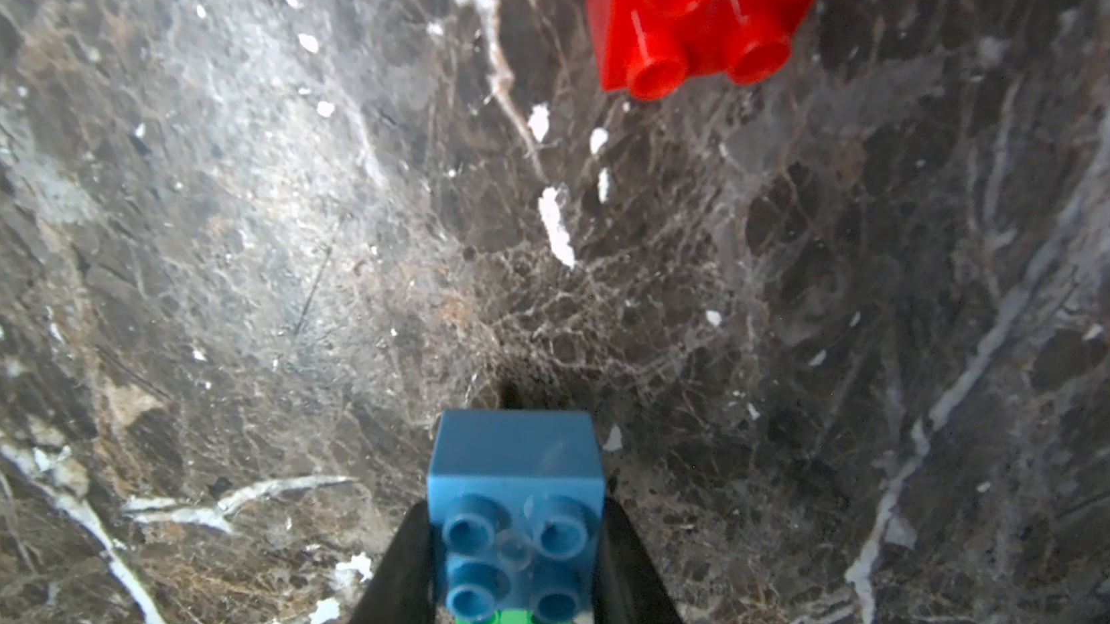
estimated width of the light blue brick:
1.2 in
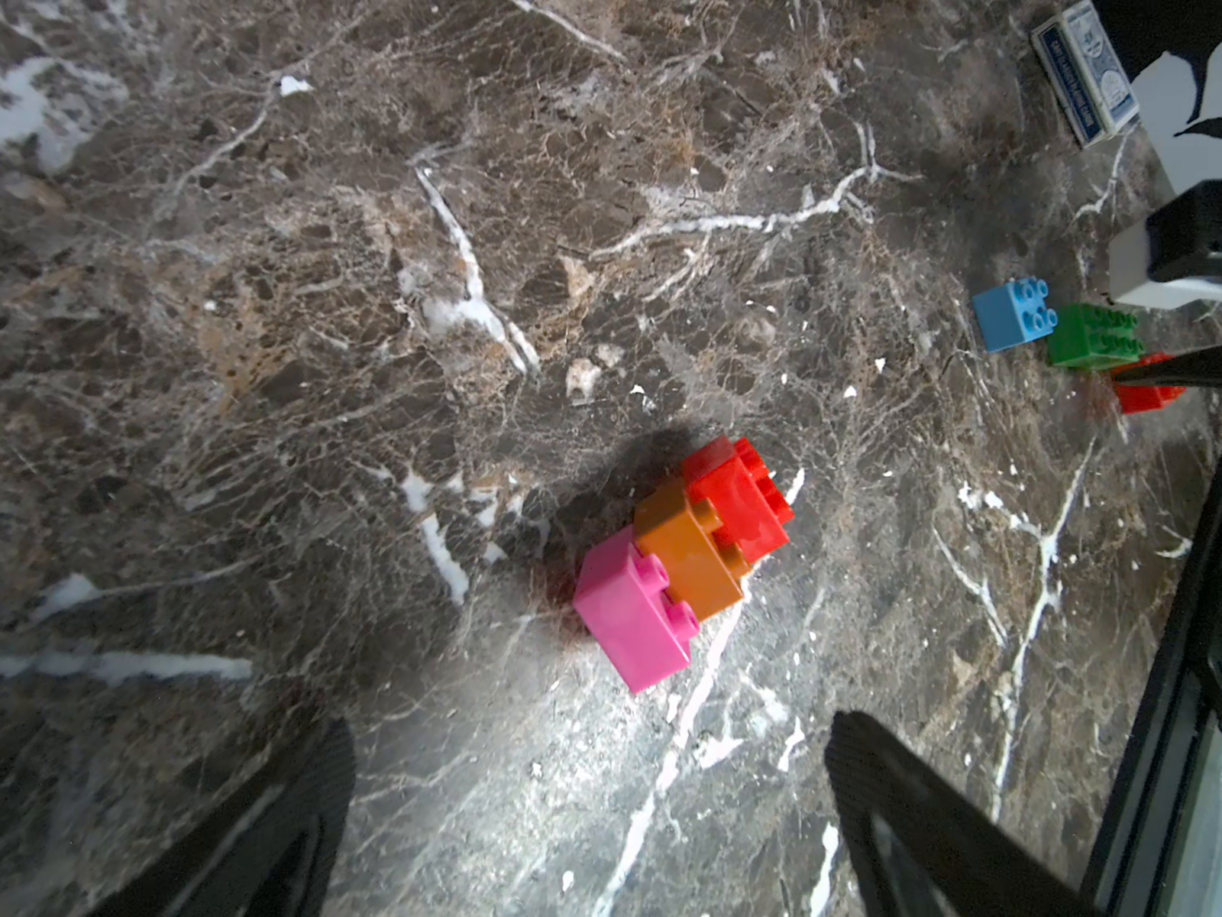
estimated width of the blue brick located at [1016, 316]:
1.5 in
